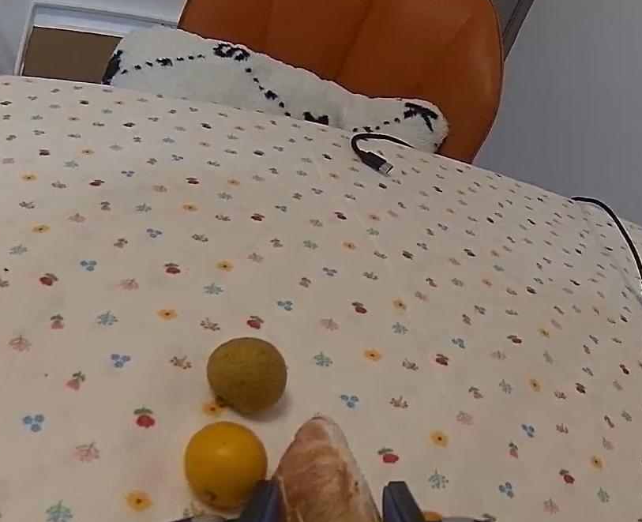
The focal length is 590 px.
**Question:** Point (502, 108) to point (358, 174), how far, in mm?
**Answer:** 1464 millimetres

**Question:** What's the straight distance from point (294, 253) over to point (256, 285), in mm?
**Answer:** 39 millimetres

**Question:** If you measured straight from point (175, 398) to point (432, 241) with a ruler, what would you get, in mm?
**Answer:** 217 millimetres

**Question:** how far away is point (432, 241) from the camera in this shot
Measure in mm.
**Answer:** 367 millimetres

